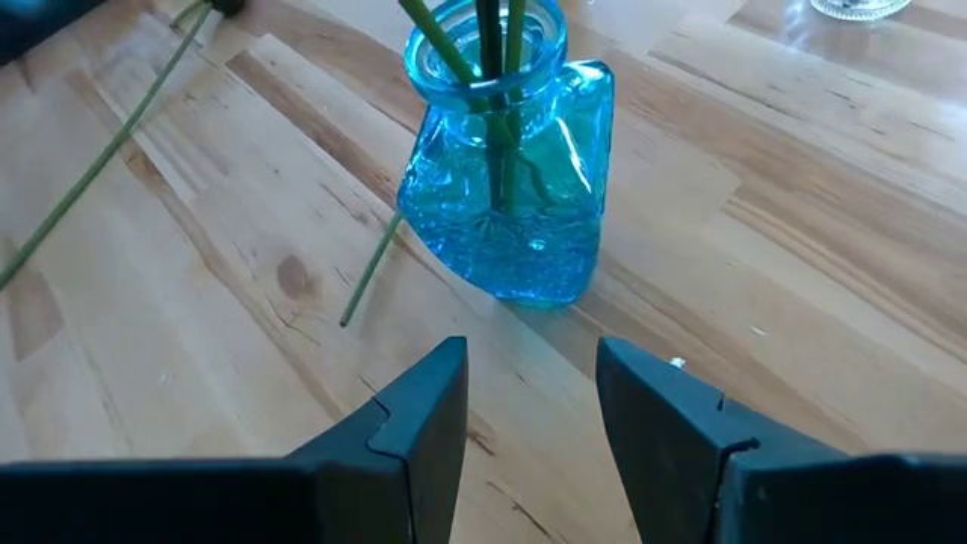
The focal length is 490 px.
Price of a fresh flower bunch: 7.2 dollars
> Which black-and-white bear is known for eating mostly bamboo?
The giant panda
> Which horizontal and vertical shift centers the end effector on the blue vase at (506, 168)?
left by 0.6 centimetres, up by 3.2 centimetres
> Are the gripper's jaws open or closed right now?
Open, with a gap between them
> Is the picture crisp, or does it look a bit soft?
It looks a bit soft, though the main objects are still easy to make out.
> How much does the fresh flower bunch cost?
7.2 dollars
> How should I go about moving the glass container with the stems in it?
Grip it gently and keep it upright, since it is glass and could break or spill.
